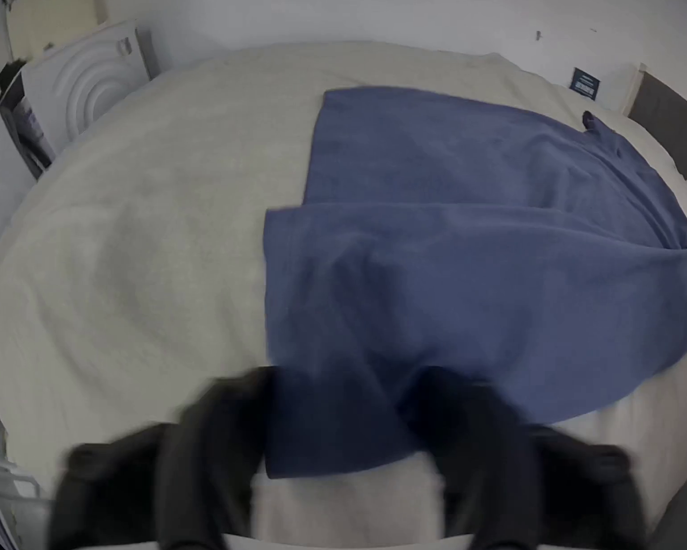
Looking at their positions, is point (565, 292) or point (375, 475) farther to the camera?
point (565, 292)

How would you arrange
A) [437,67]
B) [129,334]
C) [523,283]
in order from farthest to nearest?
[437,67]
[523,283]
[129,334]

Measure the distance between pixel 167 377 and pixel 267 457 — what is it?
0.07m

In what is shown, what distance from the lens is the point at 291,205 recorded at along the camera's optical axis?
16.9cm

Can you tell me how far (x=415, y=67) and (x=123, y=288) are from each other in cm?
55.4

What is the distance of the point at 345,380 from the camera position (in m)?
0.13

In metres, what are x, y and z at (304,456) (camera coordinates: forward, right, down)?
(0.110, -0.020, 0.094)

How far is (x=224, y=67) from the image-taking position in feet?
1.42

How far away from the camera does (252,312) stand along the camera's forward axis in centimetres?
13.2

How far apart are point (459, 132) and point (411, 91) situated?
4.68 inches

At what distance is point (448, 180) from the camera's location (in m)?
0.18

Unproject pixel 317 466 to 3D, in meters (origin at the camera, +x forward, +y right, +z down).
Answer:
(0.108, -0.013, 0.099)

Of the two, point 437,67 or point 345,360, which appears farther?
point 437,67

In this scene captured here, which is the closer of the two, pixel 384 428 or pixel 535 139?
pixel 384 428

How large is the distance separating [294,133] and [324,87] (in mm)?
133

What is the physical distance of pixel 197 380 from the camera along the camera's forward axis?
11.3 cm

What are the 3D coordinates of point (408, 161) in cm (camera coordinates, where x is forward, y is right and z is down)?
(19.0, 5.4, -9.2)

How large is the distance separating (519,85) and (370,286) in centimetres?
61.9

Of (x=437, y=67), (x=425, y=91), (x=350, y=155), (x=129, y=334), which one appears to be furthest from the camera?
(x=437, y=67)

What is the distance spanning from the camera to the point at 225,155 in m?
0.21

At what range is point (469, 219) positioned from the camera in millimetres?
174

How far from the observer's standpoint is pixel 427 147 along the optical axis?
20.2 cm

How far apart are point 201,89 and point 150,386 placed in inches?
19.16
